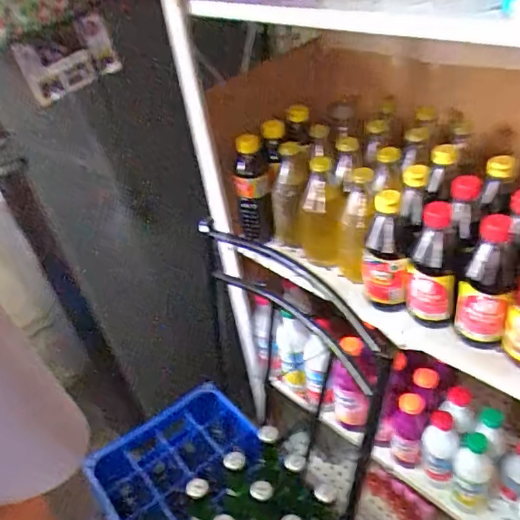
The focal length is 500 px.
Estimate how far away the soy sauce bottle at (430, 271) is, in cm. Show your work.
Opposite edges: (436, 201), (429, 327)
Actual size ≈ 15.5 cm
Size in the image = sqrt((436 - 429)^2 + (327 - 201)^2) = 126 px
Distance from the camera = focal length * actual size / size in the image = 500 * 15.5 / 126 = 61.5 cm
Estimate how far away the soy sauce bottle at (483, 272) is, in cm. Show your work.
Opposite edges: (500, 214), (473, 345)
Actual size ≈ 15.5 cm
Size in the image = sqrt((500 - 473)^2 + (345 - 214)^2) = 134 px
Distance from the camera = focal length * actual size / size in the image = 500 * 15.5 / 134 = 57.8 cm
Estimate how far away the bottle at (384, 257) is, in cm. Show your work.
Opposite edges: (384, 189), (384, 310)
Actual size ≈ 15.5 cm
Size in the image = 310 - 189 = 121 px
Distance from the camera = focal length * actual size / size in the image = 500 * 15.5 / 121 = 64.0 cm
